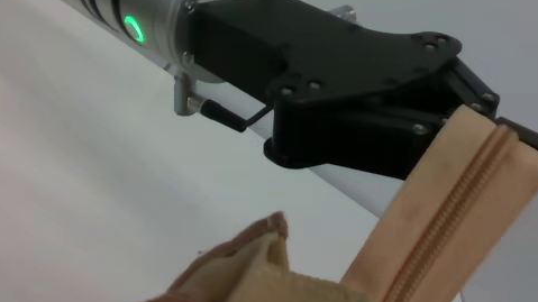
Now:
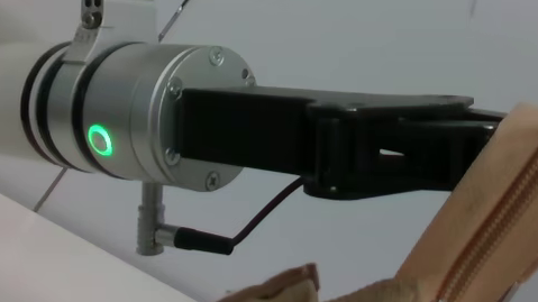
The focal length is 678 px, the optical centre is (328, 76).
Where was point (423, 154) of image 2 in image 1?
moved
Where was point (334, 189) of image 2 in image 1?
moved
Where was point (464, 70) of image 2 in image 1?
out of view
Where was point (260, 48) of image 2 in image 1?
out of view
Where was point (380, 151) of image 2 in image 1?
moved
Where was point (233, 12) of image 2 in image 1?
out of view
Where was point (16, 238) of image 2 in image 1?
[144, 92]
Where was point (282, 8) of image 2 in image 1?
out of view
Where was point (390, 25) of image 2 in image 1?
out of view
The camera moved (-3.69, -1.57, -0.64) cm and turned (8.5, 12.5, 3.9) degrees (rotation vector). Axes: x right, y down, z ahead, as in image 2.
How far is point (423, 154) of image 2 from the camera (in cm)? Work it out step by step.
Match in image 1: it moved, so can't triangulate
Depth by eye ≈ 22.2 cm
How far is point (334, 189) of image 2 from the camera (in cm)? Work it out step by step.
Match in image 1: it moved, so can't triangulate
Depth by eye ≈ 22.3 cm
